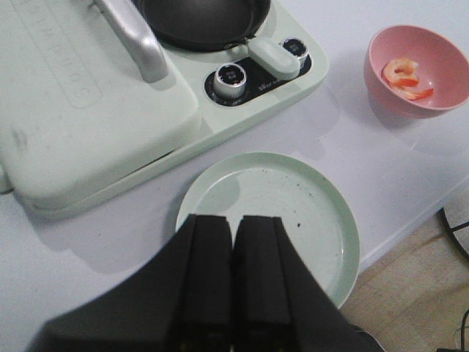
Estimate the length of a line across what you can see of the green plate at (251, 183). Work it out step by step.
Physical size ≈ 18.0 cm
Opposite edges: (200, 175), (359, 253)
Apparent size = √((359 - 200)² + (253 - 175)²) = 177 px
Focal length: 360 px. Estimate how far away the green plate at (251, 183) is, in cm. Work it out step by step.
Depth = focal length · physical size / apparent size = 360 · 18.0 / 177 = 36.6 cm
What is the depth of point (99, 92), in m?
0.307
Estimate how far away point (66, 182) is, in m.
0.282
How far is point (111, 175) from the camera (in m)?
0.304
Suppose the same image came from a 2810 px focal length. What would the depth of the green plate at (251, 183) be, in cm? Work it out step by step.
Depth = focal length · physical size / apparent size = 2810 · 18.0 / 177 = 285.8 cm
